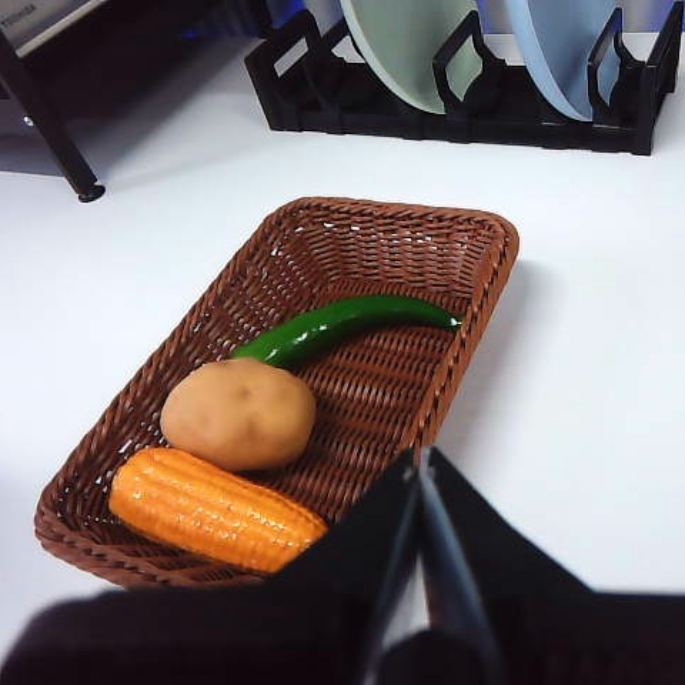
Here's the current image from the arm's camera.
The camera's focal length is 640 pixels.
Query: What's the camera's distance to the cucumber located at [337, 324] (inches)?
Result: Maybe 16.7 in.
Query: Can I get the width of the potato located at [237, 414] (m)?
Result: Probably around 0.081 m.
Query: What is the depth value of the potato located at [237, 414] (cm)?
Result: About 34.3 cm from the camera.
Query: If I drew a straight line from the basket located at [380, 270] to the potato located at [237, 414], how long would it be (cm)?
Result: About 18.0 cm.
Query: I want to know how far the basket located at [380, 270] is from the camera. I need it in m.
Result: I'd say 0.482 m.
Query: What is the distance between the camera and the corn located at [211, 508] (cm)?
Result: Around 32.2 cm.
